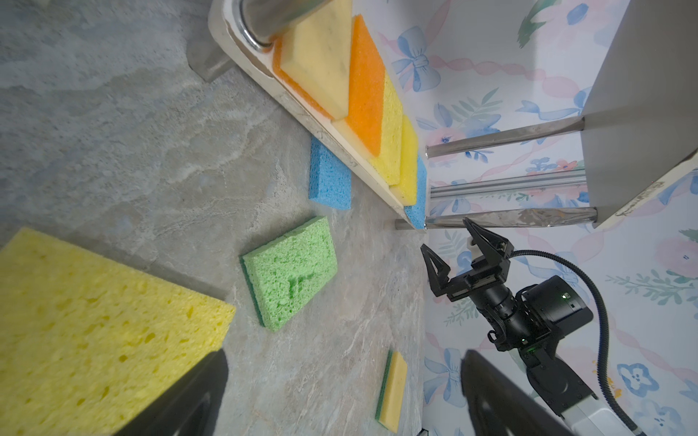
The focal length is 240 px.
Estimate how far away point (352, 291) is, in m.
0.38
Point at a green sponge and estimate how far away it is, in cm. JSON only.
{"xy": [289, 268], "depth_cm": 24.0}
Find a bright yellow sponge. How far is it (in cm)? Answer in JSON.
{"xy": [403, 189], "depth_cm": 35.3}
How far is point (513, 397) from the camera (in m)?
0.07
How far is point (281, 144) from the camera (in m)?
0.26
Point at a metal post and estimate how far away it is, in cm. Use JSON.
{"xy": [556, 128], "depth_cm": 44.4}
